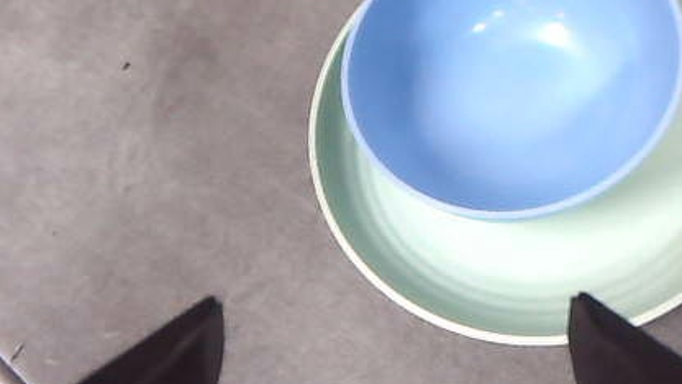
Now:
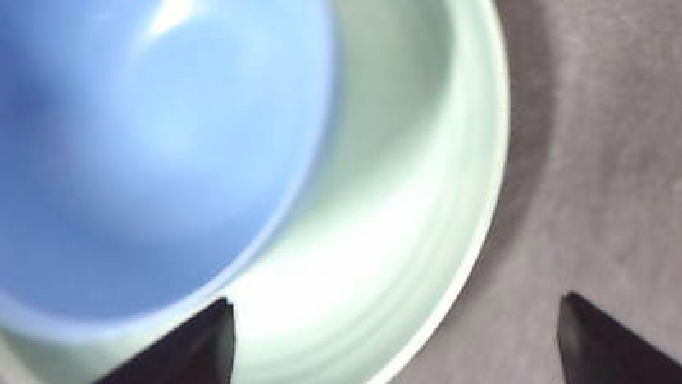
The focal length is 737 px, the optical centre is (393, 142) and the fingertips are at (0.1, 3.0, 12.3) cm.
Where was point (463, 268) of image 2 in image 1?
out of view
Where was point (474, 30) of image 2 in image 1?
out of view
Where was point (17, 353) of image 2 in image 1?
[325, 186]
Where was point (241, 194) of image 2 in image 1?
[534, 173]
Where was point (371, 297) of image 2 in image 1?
[608, 279]
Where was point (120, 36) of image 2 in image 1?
[491, 36]
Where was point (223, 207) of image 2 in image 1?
[518, 176]
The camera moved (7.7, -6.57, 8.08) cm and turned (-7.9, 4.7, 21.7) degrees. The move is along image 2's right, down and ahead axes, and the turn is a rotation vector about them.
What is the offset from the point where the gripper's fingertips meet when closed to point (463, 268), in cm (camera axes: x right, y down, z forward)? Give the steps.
In image 1: out of view, so can't triangulate
Depth: about 20.5 cm
Right of the camera = (x - centre x) * depth / focal length = (463 - 393) * 20.5 / 737 = 1.9 cm
Down from the camera = (y - centre y) * depth / focal length = (268 - 142) * 20.5 / 737 = 3.5 cm
Offset = (right, down, depth) - fingertips = (1.9, 3.5, 20.5) - (0.1, 3.0, 12.3) = (1.8, 0.5, 8.2) cm
Between the fingers? no
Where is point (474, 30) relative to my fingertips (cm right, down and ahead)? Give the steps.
In image 1: out of view, so can't triangulate
Depth: about 22.3 cm
Right of the camera = (x - centre x) * depth / focal length = (474 - 393) * 22.3 / 737 = 2.5 cm
Down from the camera = (y - centre y) * depth / focal length = (30 - 142) * 22.3 / 737 = -3.4 cm
Offset = (right, down, depth) - fingertips = (2.5, -3.4, 22.3) - (0.1, 3.0, 12.3) = (2.4, -6.4, 10.0) cm
Between the fingers? no
